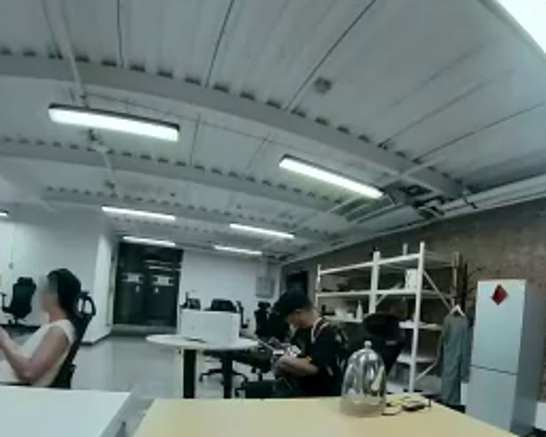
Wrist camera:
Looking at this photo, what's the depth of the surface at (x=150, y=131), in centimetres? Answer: About 301 centimetres
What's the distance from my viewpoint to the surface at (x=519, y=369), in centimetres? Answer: About 189 centimetres
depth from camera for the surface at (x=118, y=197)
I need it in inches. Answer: About 221 inches
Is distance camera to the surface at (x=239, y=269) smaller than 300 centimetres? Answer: No
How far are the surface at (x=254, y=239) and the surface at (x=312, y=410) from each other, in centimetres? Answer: About 475 centimetres
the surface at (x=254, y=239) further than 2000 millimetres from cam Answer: Yes
